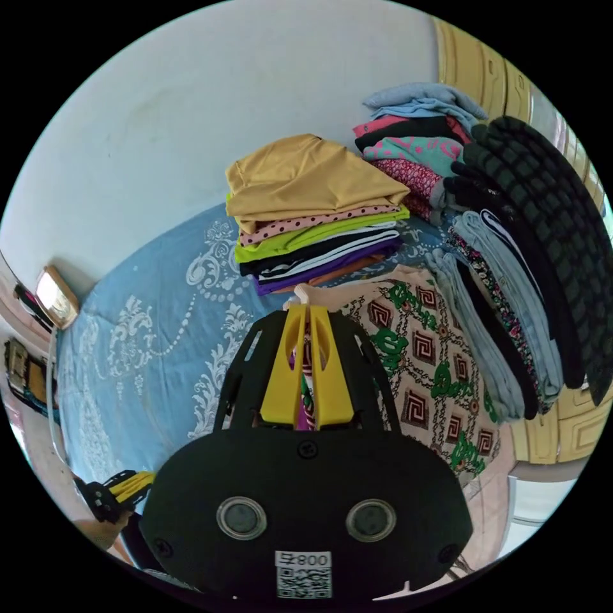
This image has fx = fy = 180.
(1) Please report the distance between the lens and point (215,177). Reply in plain English.
Solution: It's 0.634 m away.
(2) How far off is point (439,182) from whoever took this picture? Reply in plain English.
Solution: That's 0.422 m.
(3) what depth is point (178,376) at
Reply in plain English.
Solution: 0.410 m.
(4) Point (178,376) is how far from point (350,165)? Reply in plain English.
Solution: My estimate is 0.762 m.
(5) Say the depth of point (251,312). Reply in plain English.
Solution: Maybe 0.471 m.
(6) Tell which is farther away: point (350,165) or point (325,196). Reply in plain English.
Solution: Point (350,165) lies farther out.
(7) depth from camera for point (230,170)
Reply in plain English.
Solution: 0.430 m.
